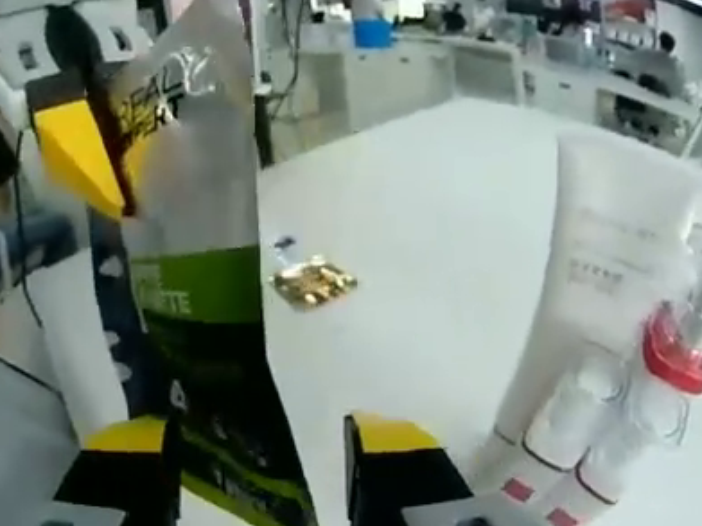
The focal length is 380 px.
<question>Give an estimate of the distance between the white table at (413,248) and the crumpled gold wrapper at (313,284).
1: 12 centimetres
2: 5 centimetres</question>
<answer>1</answer>
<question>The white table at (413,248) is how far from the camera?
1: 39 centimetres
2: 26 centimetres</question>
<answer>1</answer>
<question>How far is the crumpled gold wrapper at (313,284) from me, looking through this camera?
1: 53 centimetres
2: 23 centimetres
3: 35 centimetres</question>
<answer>3</answer>
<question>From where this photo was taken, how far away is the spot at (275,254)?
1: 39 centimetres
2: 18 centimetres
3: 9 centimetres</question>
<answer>1</answer>
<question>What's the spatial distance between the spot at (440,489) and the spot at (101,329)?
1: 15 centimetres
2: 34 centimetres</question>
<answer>2</answer>
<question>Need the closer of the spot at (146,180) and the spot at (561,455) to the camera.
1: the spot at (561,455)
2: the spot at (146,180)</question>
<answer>2</answer>
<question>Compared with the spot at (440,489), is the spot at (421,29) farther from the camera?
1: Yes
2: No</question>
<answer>1</answer>
